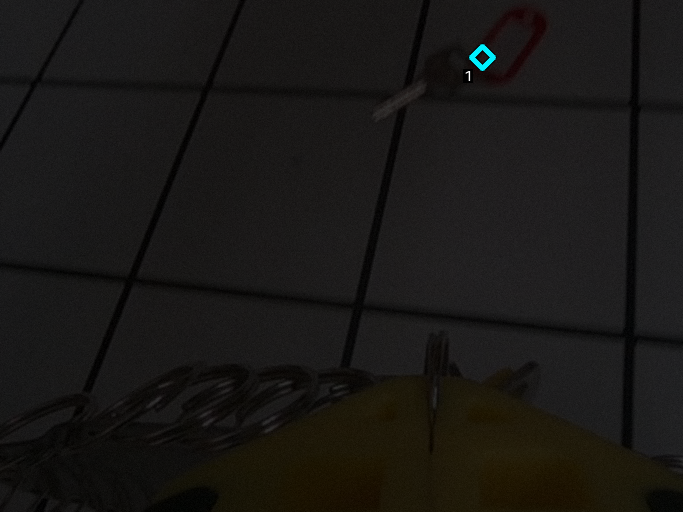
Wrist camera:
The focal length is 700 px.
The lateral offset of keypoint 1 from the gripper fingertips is 0.025 m to the right.
